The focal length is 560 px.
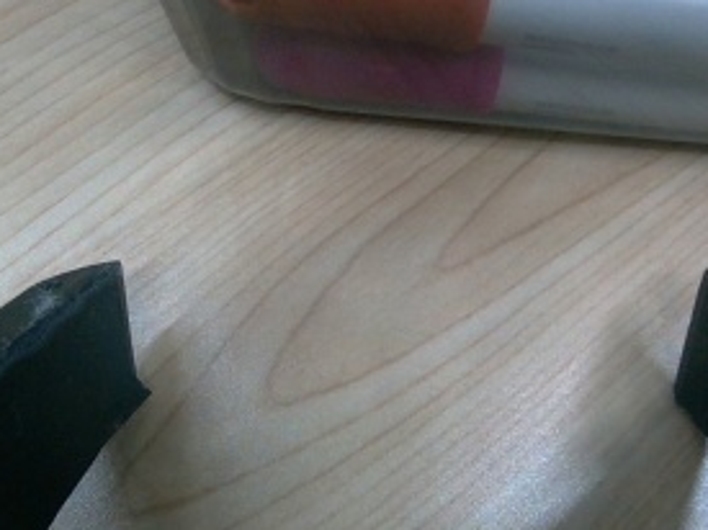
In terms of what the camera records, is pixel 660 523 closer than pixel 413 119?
Yes

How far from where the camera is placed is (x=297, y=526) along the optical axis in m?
0.090

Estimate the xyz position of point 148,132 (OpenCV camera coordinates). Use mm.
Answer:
(-44, -29, 120)

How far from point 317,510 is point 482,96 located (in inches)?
3.17

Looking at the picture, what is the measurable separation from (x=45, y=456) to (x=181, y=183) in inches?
2.49

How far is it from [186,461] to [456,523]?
4.6cm

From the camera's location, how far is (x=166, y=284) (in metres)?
0.106

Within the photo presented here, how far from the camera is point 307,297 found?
0.106 meters

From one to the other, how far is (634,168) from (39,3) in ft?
0.472

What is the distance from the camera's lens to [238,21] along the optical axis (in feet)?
0.320

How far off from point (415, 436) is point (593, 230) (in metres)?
0.055

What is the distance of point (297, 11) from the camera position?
3.68 inches

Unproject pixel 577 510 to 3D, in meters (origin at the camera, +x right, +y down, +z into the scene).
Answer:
(0.037, 0.040, 0.091)

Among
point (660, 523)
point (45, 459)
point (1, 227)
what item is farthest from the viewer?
point (1, 227)

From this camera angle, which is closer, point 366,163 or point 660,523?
point 660,523

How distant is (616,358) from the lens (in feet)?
0.333

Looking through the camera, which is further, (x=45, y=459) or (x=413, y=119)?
(x=413, y=119)

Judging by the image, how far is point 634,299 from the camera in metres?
0.106

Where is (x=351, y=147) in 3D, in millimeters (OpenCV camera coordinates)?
(-1, -25, 119)

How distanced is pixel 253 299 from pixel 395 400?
0.032 m

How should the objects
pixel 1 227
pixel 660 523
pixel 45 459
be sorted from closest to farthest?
1. pixel 45 459
2. pixel 660 523
3. pixel 1 227

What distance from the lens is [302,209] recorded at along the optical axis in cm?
11.3

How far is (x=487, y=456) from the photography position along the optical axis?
9.4 centimetres
